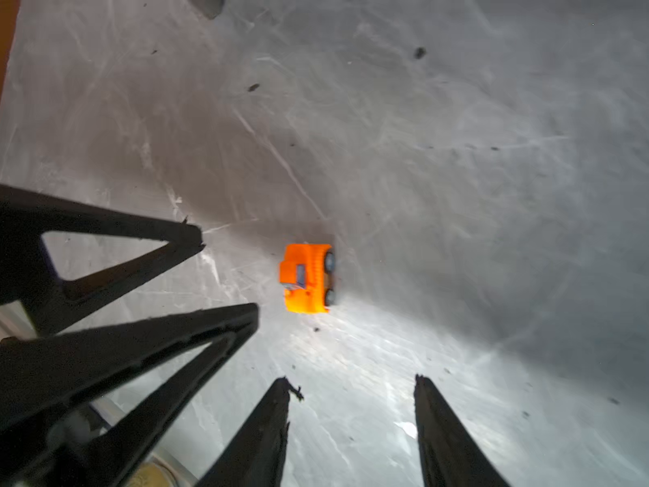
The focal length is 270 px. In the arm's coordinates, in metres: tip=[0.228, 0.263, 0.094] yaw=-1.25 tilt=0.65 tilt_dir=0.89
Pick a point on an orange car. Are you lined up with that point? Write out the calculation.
Orange car: at (308, 264)
Spot straight below the gripper: (399, 331)
Error right in the picture ~ -0.050 m
Error up in the picture ~ 0.039 m
Picture right, in the arm's axes = (cos(yaw), sin(yaw)) = (cos(-1.25), sin(-1.25)) = (0.315, -0.949)
Picture up, in the arm's axes = (-sin(yaw), cos(yaw)) = (0.949, 0.315)
Move = error right * picture right + error up * picture up = -0.050 * (0.315, -0.949) + 0.039 * (0.949, 0.315) = (0.021, 0.060) m
Target = tip + move = (0.228, 0.263) + (0.021, 0.060) = (0.249, 0.323) m
Distance to move = sqrt(0.021**2 + 0.060**2) = 0.064 m
Lined up (within 0.02 m)? 0.064 >= 0.02, so no
